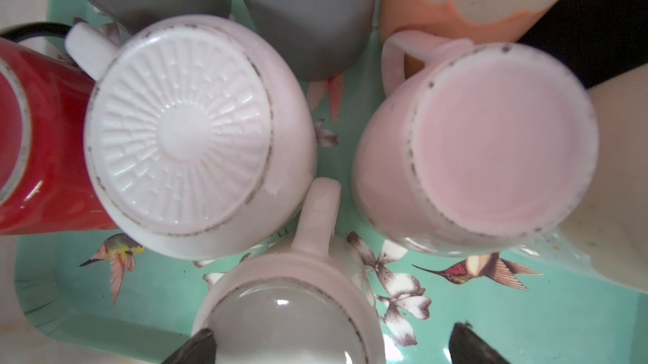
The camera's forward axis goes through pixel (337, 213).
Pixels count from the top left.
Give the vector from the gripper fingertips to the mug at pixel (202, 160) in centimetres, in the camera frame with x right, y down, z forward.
(-5.0, -6.6, -0.4)
